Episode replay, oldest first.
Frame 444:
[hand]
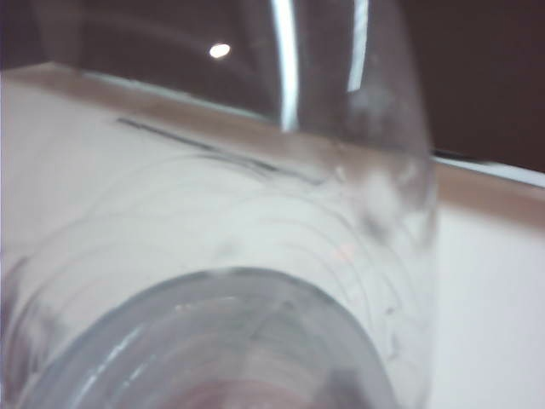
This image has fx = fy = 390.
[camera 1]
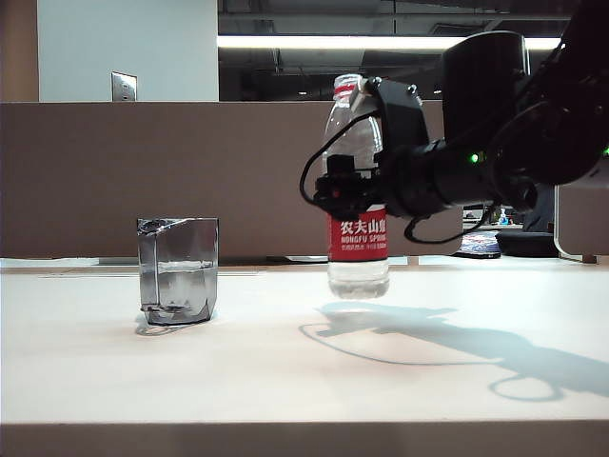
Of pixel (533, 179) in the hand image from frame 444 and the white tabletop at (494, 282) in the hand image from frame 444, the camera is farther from pixel (533, 179) in the hand image from frame 444.
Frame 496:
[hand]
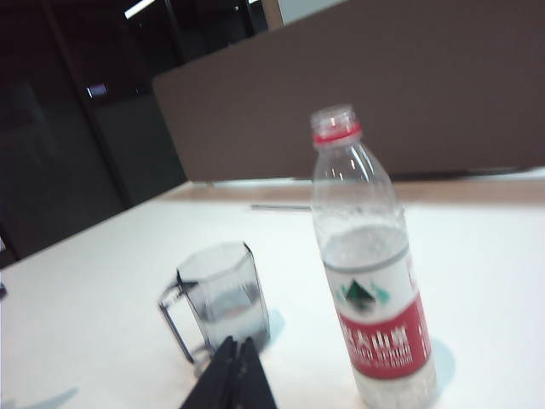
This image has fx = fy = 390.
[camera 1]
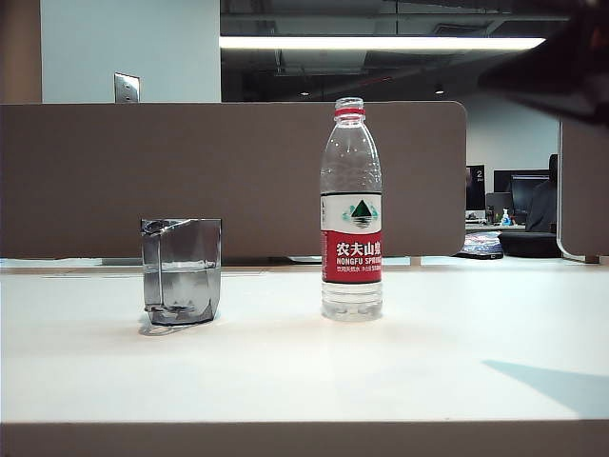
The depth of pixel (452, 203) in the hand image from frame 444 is 41 cm.
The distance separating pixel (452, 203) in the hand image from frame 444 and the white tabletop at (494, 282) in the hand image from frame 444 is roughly 12 cm.
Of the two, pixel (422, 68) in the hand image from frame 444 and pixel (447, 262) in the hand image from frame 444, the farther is pixel (422, 68) in the hand image from frame 444.
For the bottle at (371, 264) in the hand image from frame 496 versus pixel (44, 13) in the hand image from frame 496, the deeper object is pixel (44, 13) in the hand image from frame 496.
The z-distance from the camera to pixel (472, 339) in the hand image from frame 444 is 26 cm.
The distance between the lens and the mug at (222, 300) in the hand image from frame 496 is 37 cm.
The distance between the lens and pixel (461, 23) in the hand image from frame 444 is 39 cm.
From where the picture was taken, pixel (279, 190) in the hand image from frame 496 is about 96 cm away.
